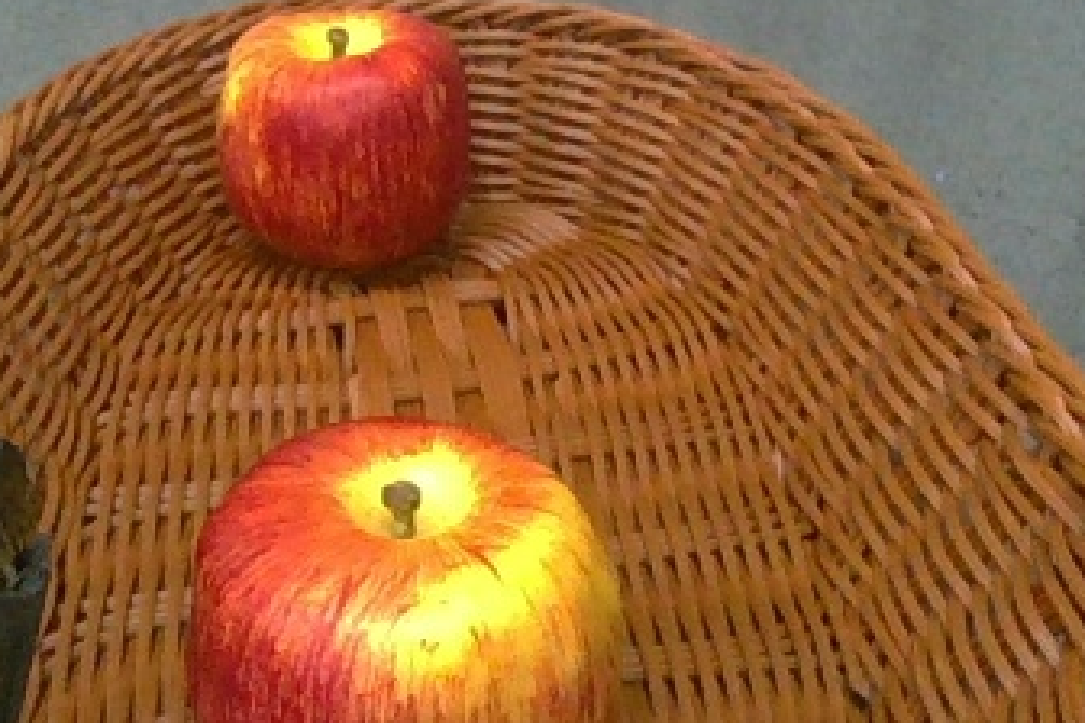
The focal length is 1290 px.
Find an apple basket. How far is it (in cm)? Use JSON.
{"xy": [699, 292], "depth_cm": 35.9}
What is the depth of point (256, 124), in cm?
33.2
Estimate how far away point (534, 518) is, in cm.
20.2
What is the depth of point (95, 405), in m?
0.318
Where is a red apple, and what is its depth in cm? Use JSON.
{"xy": [347, 114], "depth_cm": 32.5}
